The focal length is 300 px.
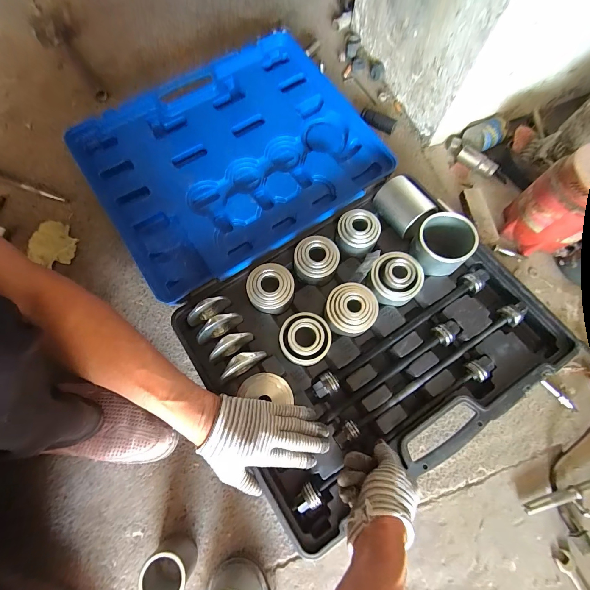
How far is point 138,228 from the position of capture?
0.540 meters

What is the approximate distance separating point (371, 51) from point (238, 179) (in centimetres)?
45.5

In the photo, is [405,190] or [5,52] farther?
[5,52]

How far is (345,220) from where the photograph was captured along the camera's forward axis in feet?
1.655

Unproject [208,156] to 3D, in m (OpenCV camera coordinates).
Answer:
(-0.170, -0.272, 0.597)

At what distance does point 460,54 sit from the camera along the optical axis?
0.521 metres

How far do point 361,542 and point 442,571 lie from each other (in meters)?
0.222

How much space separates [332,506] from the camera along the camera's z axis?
1.299 feet

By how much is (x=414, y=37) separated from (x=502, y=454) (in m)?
0.743

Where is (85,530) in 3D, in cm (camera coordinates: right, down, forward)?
(-30.0, 33.8, 40.8)

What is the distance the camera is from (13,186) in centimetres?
58.3

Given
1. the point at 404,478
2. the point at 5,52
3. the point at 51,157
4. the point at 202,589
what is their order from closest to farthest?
the point at 404,478
the point at 202,589
the point at 51,157
the point at 5,52

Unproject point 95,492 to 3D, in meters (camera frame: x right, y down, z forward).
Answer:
(-0.295, 0.293, 0.425)

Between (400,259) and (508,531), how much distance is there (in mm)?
419

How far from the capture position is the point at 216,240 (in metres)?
0.547

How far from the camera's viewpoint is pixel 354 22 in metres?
0.743

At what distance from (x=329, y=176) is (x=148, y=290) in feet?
1.320

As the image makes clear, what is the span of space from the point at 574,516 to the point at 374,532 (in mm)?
345

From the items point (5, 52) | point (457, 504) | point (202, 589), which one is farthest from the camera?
point (5, 52)

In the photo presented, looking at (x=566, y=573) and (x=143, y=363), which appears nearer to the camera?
(x=143, y=363)

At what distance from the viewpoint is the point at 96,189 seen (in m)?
0.543

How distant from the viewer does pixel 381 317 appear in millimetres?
484

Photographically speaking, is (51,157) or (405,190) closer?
(405,190)
